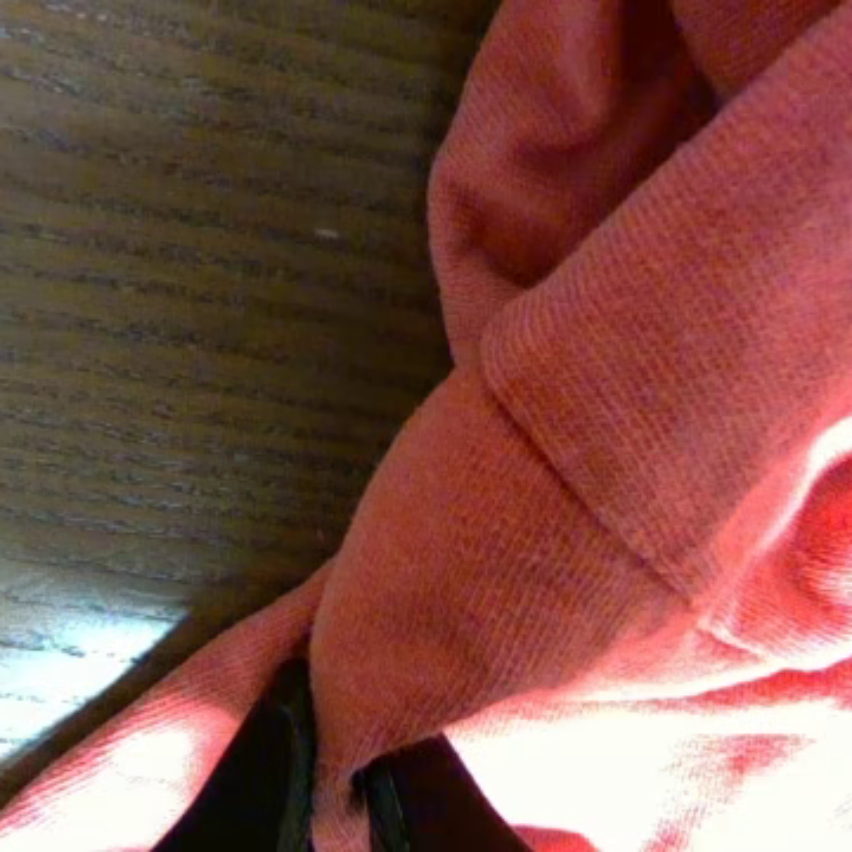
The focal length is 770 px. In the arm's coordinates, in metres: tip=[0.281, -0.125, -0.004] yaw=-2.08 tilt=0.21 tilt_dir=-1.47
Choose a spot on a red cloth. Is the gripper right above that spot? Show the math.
Red cloth: pixel (704, 578)
Spot straight below the gripper: (331, 699)
Offset right in the picture ≈ 0.039 m
Offset up in the picture ≈ 0.020 m
Picture right, in the arm's axes = (cos(yaw), sin(yaw)) = (cos(-2.08), sin(-2.08)) = (-0.487, -0.873)
Picture up, in the arm's axes = (-sin(yaw), cos(yaw)) = (0.873, -0.487)
Move = offset right × picture right + offset up × picture up = 0.039 × (-0.487, -0.873) + 0.020 × (0.873, -0.487) = (-0.002, -0.044) m
New position = tip + move = (0.281, -0.125) + (-0.002, -0.044) = (0.279, -0.169) m
Distance to move = √((-0.002)² + (-0.044)²) = 0.044 m
Lined up (within 0.02 m)? 0.044 ≥ 0.02, so no
